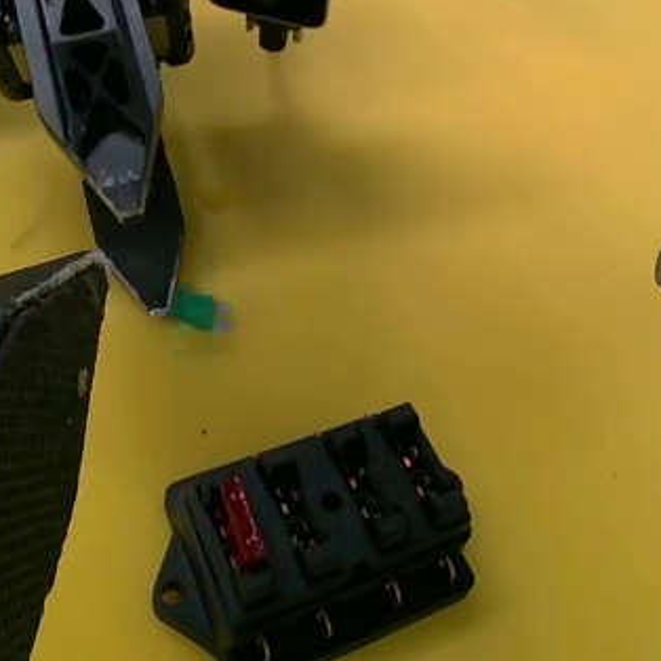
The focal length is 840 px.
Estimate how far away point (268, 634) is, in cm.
18.6
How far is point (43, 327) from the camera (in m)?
0.081
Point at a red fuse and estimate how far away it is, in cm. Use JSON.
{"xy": [241, 531], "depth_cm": 17.9}
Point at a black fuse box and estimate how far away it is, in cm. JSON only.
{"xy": [316, 546], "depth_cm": 18.5}
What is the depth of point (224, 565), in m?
0.181
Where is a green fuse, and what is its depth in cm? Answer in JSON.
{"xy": [198, 310], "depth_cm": 25.3}
